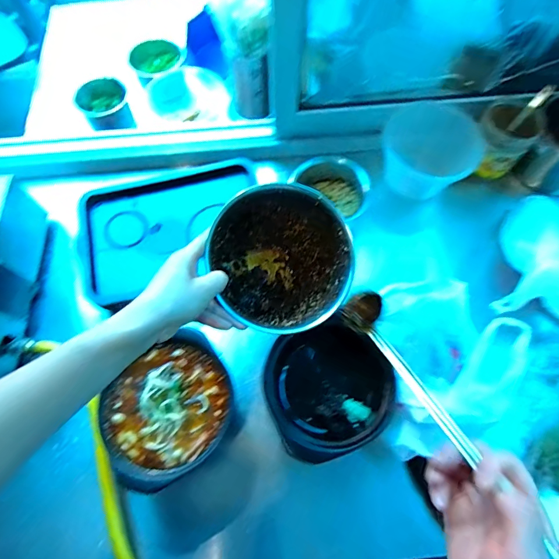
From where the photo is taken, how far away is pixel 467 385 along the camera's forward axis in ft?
1.414

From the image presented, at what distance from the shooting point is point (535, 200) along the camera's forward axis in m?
0.643

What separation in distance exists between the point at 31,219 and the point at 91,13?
2.920ft

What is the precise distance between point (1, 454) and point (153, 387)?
0.769 ft

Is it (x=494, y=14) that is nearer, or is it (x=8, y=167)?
(x=8, y=167)

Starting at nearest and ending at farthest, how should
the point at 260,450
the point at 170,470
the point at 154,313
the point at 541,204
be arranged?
the point at 154,313, the point at 170,470, the point at 260,450, the point at 541,204

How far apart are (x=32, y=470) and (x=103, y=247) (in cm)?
34.3

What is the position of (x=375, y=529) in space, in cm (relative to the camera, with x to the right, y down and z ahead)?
(13.9, 36.2, 54.0)

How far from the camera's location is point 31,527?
518mm

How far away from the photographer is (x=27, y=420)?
0.906 ft

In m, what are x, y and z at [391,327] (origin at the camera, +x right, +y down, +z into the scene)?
(0.157, 0.068, 0.523)

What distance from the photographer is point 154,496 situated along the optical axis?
54.3cm

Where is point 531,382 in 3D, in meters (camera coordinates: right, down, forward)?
(0.360, 0.148, 0.532)

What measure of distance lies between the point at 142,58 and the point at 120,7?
595mm

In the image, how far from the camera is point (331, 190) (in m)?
0.674

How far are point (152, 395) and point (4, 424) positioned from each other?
240mm

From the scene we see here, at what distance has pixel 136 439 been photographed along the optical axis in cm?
48.7

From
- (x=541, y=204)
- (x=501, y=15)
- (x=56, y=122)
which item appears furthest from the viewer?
(x=56, y=122)

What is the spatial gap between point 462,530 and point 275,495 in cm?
32.7

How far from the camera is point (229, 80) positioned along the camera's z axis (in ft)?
2.614

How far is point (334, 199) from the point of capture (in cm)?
66.8

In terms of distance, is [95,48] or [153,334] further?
[95,48]

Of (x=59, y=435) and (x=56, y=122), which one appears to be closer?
(x=59, y=435)
